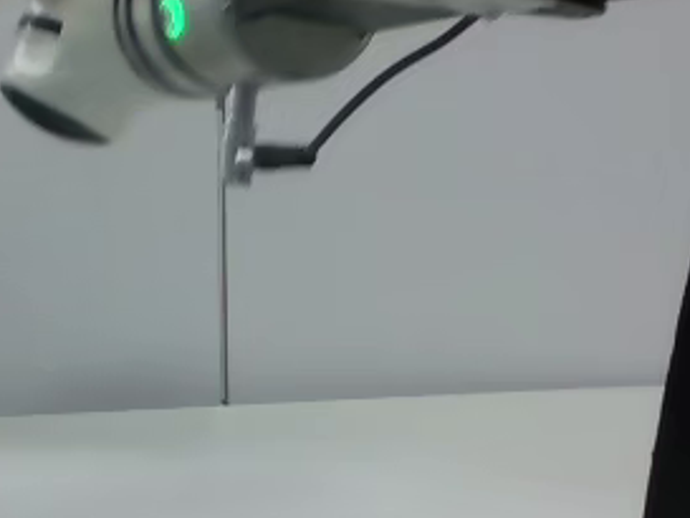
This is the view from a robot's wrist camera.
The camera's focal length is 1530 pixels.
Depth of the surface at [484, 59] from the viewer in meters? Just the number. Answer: 0.890
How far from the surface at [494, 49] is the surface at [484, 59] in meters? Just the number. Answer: 0.008
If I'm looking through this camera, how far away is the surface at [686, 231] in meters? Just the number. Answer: 0.937
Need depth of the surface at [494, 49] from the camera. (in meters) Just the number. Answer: 0.890
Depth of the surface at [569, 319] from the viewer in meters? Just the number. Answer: 0.938
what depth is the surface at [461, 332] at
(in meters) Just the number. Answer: 0.926
